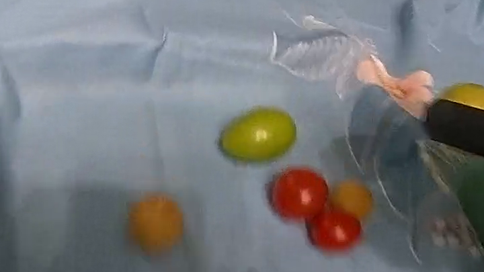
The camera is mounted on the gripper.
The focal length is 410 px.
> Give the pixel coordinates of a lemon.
(472, 95)
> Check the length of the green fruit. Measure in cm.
about 4.5 centimeters
